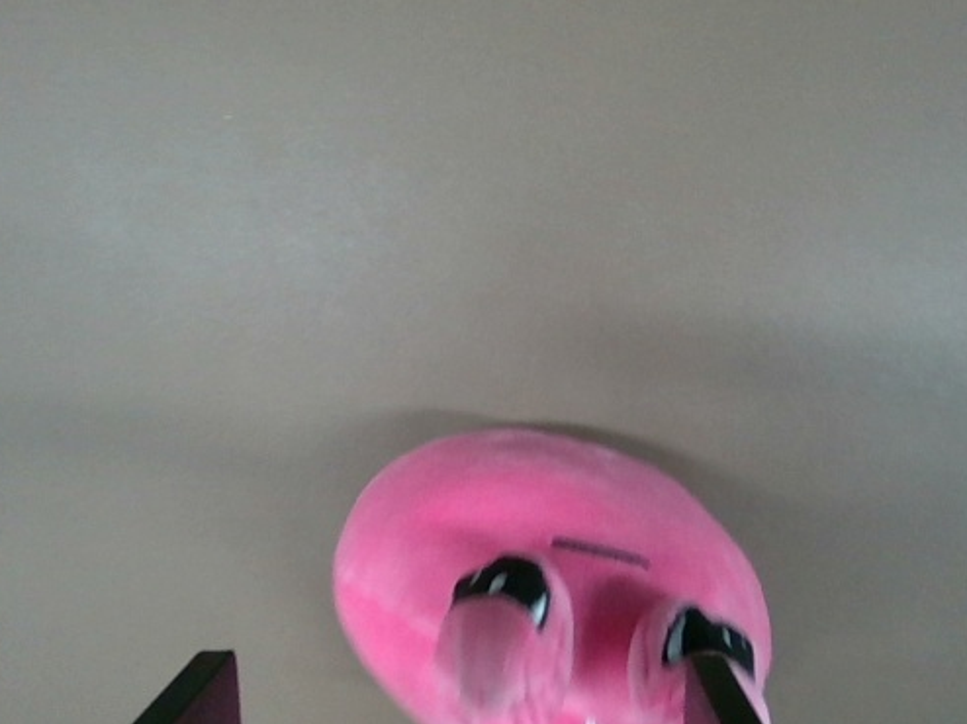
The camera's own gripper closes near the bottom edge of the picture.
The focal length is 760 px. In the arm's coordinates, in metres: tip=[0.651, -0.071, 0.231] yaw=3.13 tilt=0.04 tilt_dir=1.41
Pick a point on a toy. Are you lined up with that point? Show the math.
Toy: at (543, 582)
Where the gripper would land: (477, 582)
Error right in the picture ≈ 0.021 m
Error up in the picture ≈ -0.001 m
Picture right, in the arm's axes = (cos(yaw), sin(yaw)) = (cos(3.13), sin(3.13)) = (-1.000, 0.012)
Picture up, in the arm's axes = (-sin(yaw), cos(yaw)) = (-0.012, -1.000)
Move = error right · picture right + error up · picture up = 0.021 · (-1.000, 0.012) + (-0.001) · (-0.012, -1.000) = (-0.021, 0.001) m
New position = tip + move = (0.651, -0.071) + (-0.021, 0.001) = (0.630, -0.070) m
Distance to move = √((-0.021)² + 0.001²) = 0.021 m
Lined up (within 0.02 m)? 0.021 ≥ 0.02, so no
